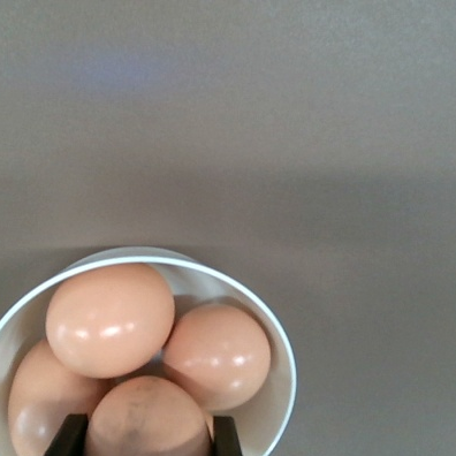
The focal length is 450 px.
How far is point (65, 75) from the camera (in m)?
0.160
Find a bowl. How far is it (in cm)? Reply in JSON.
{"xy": [261, 419], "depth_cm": 17.7}
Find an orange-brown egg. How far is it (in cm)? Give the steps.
Location: (218, 348)
Endpoints: (179, 320), (258, 390)
Apparent span = sqrt((258 - 179)**2 + (390 - 320)**2) = 106 px
Actual span ~ 3.9 cm
Distance = focal length * actual span / apparent span = 450 * 3.9 / 106 = 16.6 cm
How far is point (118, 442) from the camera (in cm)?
13.5
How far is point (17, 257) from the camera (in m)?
0.183
